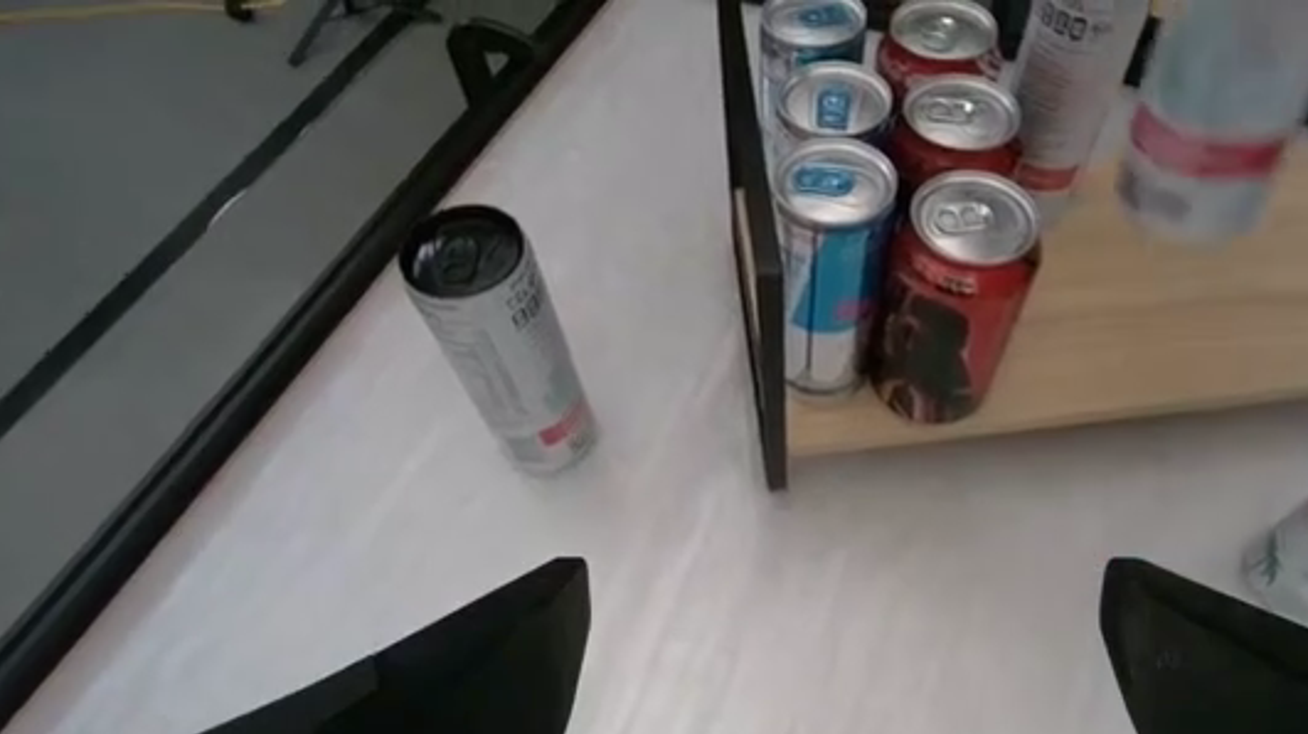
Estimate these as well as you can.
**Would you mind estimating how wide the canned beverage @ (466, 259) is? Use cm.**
~5.2 centimeters

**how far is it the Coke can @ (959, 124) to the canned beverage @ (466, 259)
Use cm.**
~22.7 centimeters

